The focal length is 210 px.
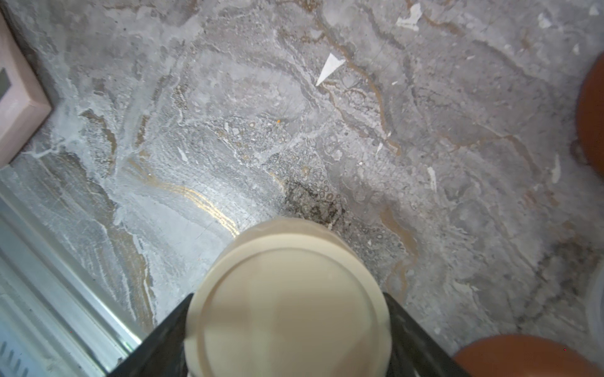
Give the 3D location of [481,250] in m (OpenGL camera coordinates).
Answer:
(0.104, -0.033, -0.114)

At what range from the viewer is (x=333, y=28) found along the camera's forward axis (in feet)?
0.419

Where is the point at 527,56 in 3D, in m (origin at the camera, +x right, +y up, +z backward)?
(0.121, 0.062, -0.107)

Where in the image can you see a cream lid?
[287,303]

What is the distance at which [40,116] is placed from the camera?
17.3 centimetres

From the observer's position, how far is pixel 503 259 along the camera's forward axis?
11.2 cm

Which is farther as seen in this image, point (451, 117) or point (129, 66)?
point (129, 66)

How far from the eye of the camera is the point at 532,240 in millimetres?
109

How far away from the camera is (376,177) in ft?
0.410

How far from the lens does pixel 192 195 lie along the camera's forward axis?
153mm

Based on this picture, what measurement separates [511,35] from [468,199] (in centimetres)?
8.1

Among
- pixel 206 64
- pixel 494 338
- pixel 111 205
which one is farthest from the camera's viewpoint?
pixel 111 205

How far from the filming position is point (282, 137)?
137 millimetres

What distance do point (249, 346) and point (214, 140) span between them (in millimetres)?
115

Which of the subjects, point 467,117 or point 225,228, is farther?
point 225,228

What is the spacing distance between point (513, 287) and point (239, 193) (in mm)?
163

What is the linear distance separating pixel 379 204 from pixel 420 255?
0.115 ft

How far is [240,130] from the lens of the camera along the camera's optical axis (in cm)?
14.3
